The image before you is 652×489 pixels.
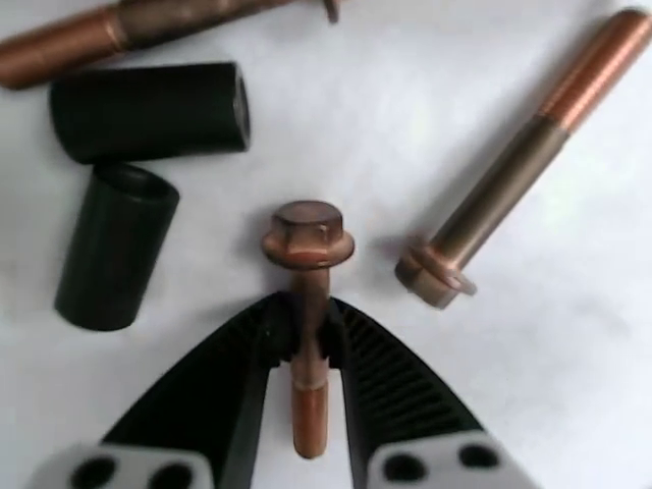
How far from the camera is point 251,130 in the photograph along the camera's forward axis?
11.7cm

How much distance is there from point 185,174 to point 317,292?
4.6cm

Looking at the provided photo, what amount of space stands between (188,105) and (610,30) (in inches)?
4.06

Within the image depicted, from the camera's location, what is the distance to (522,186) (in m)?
0.12

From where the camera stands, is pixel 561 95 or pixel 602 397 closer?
pixel 561 95

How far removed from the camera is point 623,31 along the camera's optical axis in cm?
11.1

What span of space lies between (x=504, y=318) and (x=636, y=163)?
0.178 feet

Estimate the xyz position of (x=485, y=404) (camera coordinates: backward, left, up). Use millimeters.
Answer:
(-146, -51, -51)

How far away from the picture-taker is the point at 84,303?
0.12 meters

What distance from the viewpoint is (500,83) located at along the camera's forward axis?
118 mm

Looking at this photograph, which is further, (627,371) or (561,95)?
(627,371)

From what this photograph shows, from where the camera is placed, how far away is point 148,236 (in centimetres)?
11.7

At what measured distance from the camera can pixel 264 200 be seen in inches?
4.82

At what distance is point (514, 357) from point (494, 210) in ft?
0.16

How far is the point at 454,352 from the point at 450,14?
93 millimetres

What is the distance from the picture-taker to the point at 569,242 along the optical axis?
5.08 inches

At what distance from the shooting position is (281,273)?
5.16 inches

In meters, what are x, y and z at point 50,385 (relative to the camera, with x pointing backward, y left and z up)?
(-0.135, 0.081, -0.041)

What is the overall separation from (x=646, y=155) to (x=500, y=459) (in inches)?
3.73

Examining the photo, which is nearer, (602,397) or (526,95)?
(526,95)

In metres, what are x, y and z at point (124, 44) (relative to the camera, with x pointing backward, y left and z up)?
(-0.108, 0.047, 0.047)
